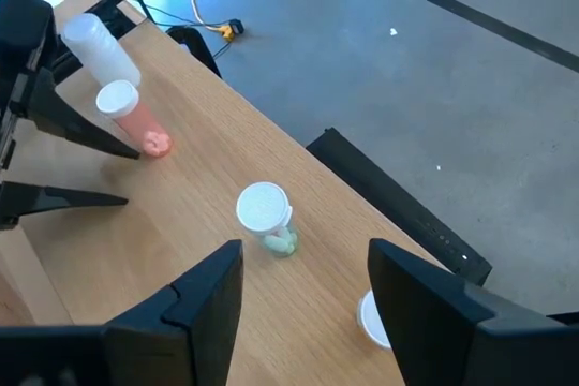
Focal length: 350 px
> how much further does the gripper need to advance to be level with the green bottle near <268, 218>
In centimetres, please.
6.0 cm
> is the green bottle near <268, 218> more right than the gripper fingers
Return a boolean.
false
